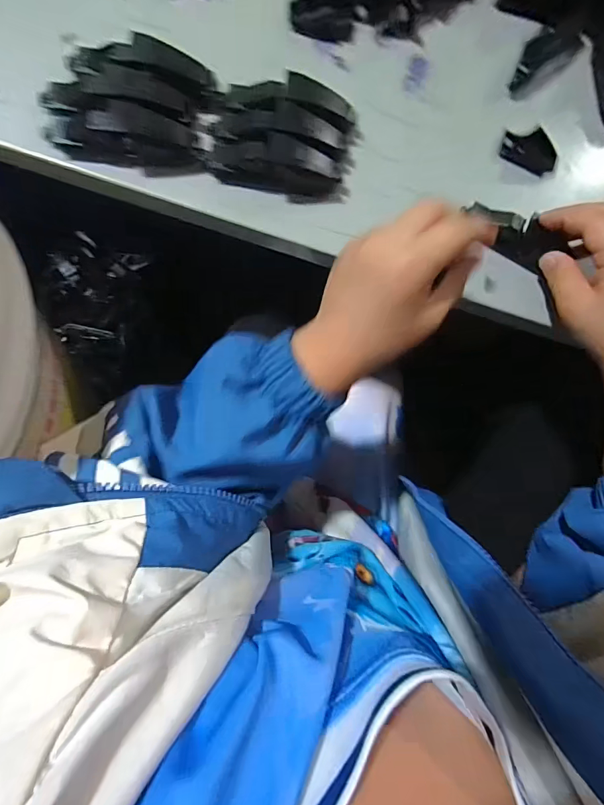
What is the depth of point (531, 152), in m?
0.265
